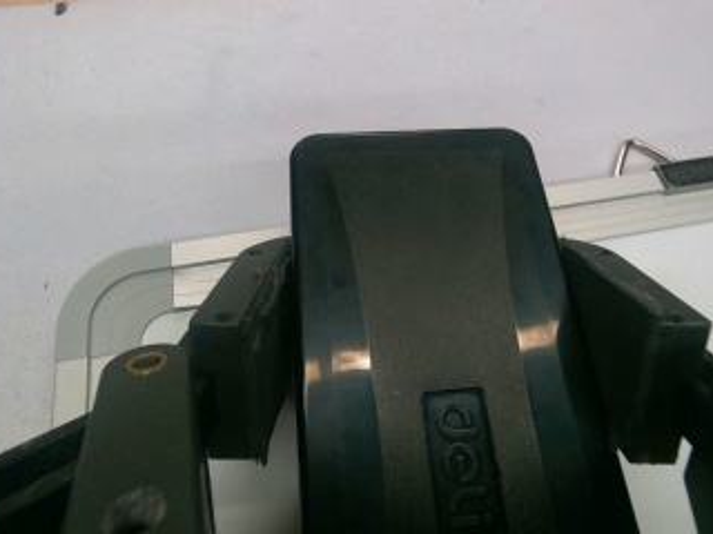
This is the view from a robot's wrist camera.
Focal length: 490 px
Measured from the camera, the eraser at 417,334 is 7 cm away.
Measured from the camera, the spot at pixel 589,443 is 7 cm away.
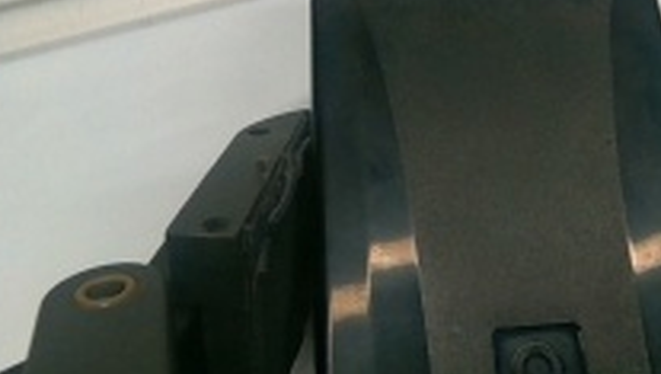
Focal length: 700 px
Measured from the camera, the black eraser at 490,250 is 7 cm away.
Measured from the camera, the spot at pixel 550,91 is 8 cm away.
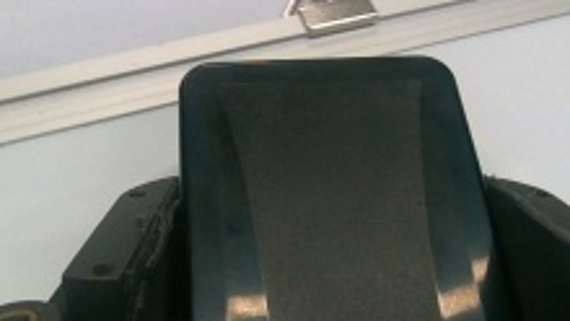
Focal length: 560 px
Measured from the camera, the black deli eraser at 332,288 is 7 cm away.
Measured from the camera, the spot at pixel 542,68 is 15 cm away.
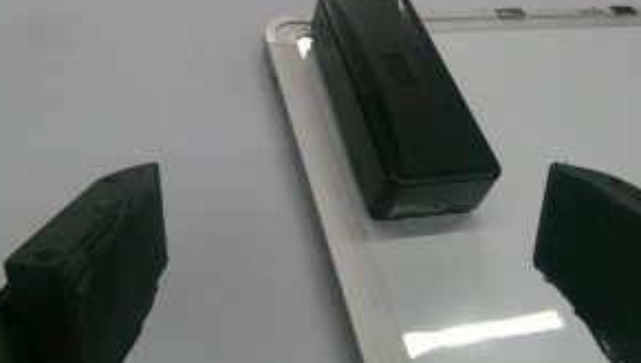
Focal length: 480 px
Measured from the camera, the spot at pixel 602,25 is 32 cm away.
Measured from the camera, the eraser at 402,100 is 20 cm away.
